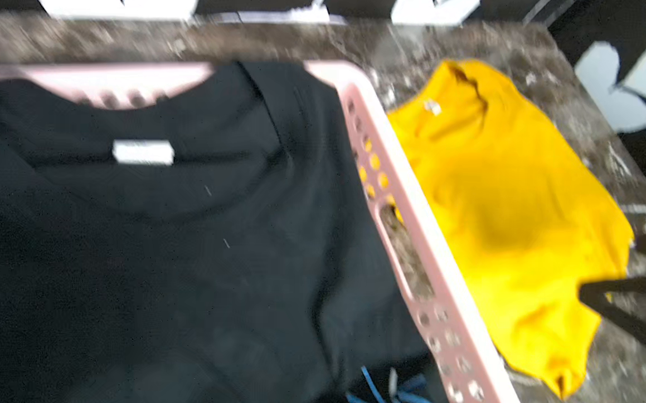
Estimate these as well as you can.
checking depth order, the surface at x=485, y=261 or the surface at x=6, y=322 nearer the camera?
the surface at x=6, y=322
What's the range from the camera to the surface at x=18, y=32? Give it in millimeters.
271 mm
What's the 3D distance the surface at x=6, y=322 to the surface at x=334, y=343? Give it in millimeters.
171 mm
In this picture, how far from the camera is the surface at x=74, y=193? Give it in millimeters.
180 mm
Any idea how far the surface at x=363, y=267 is from the surface at x=415, y=331? Give it in millimeters.
55 mm
Depth to the surface at x=334, y=343, please. Give it in millimeters.
221 mm
Camera-to-surface at x=363, y=267 range? Give it in millimeters.
238 mm
How far off is the surface at x=415, y=331 from whoever took this picture? Give it in millimeters.
249 mm
